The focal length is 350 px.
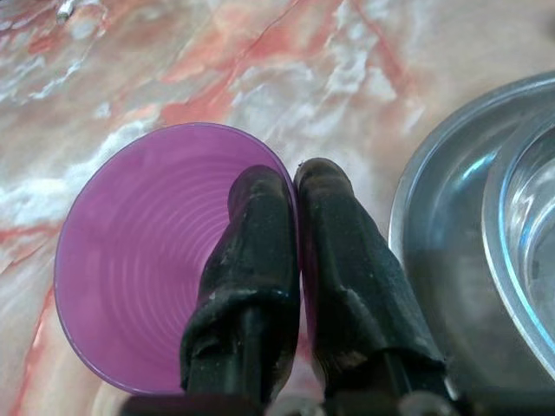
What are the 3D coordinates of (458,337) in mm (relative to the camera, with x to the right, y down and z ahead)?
(68, 50, 130)

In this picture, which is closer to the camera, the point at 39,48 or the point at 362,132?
the point at 362,132

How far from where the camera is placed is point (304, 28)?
28.9 centimetres

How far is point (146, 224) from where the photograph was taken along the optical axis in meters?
0.126

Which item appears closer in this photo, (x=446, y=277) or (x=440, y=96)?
(x=446, y=277)

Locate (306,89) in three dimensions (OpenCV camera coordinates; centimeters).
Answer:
(2.1, -8.0, 24.5)

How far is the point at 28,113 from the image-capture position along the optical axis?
12.82 inches

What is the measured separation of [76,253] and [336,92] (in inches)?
7.34

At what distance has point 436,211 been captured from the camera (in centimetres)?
15.2

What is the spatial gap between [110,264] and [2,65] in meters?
0.426

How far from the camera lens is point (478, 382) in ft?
0.391

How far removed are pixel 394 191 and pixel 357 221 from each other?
12.0cm

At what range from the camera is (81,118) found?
0.299m

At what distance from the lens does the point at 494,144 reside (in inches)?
6.13

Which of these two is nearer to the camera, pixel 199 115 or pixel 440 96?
pixel 440 96

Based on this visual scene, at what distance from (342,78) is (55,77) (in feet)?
0.965

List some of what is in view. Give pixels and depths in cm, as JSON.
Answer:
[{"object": "purple cup", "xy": [147, 252], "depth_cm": 12.4}]

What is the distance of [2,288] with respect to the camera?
0.699 feet
